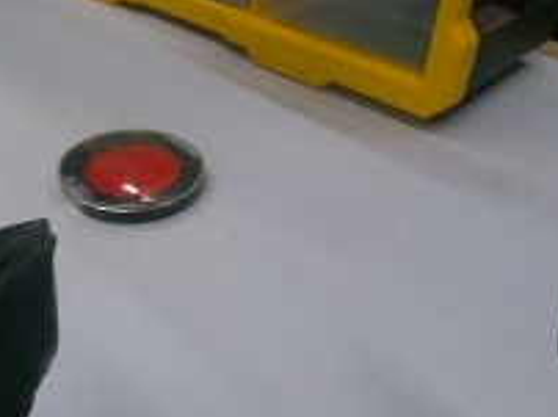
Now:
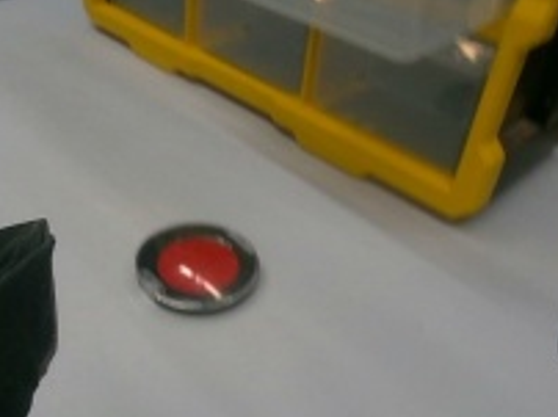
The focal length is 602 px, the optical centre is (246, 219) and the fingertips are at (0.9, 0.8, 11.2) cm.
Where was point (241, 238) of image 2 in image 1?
[184, 143]
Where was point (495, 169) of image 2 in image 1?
[469, 54]
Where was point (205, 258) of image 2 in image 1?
[142, 163]
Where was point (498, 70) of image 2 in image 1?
out of view
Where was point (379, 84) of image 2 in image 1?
out of view
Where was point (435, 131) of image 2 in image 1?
[401, 36]
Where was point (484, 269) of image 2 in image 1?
[463, 167]
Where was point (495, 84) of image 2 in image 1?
out of view
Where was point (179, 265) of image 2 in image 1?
[111, 171]
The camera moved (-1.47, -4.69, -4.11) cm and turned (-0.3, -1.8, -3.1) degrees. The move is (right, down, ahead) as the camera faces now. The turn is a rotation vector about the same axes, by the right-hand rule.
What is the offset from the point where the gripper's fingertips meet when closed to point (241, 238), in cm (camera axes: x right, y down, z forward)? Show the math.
Match in image 1: (184, 143)
Lens distortion: small
With the camera's turn undone = (184, 143) rotated by (0.3, 1.8, 3.1) degrees = (207, 137)
Parallax in y = 137 - 238 = -101 px
Pixels from centre = 137 - 219 = -82 px
Depth = (focal length * move down - pixels from centre * move ahead) / parallax = (602 * (-4.69) - (-82) * (-4.11)) / (-101) = (-2823.38 - 337.02) / (-101) = -3160.4 / (-101) = 31.3 cm
Right of the camera = (x - centre x) * depth / focal length = (241 - 246) * 31.3 / 602 = -0.3 cm
Down from the camera = (y - centre y) * depth / focal length = (238 - 219) * 31.3 / 602 = 1.0 cm
From the fingertips = (right, down, depth) - fingertips = (-0.3, 1.0, 31.3) - (0.9, 0.8, 11.2) = (-1.2, 0.2, 20.1) cm
Between the fingers? no
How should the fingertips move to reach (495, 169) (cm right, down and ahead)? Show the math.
Match in image 1: (469, 54)
Lens distortion: small
With the camera's turn undone = (469, 54) rotated by (0.3, 1.8, 3.1) degrees = (500, 62)
Parallax in y = 62 - 169 = -107 px
Pixels from centre = 62 - 219 = -157 px
Depth = (focal length * move down - pixels from centre * move ahead) / parallax = (602 * (-4.69) - (-157) * (-4.11)) / (-107) = (-2823.38 - 645.27) / (-107) = -3468.65 / (-107) = 32.4 cm
Right of the camera = (x - centre x) * depth / focal length = (495 - 246) * 32.4 / 602 = 13.4 cm
Down from the camera = (y - centre y) * depth / focal length = (169 - 219) * 32.4 / 602 = -2.7 cm
From the fingertips = (right, down, depth) - fingertips = (13.4, -2.7, 32.4) - (0.9, 0.8, 11.2) = (12.5, -3.5, 21.2) cm
Between the fingers? no
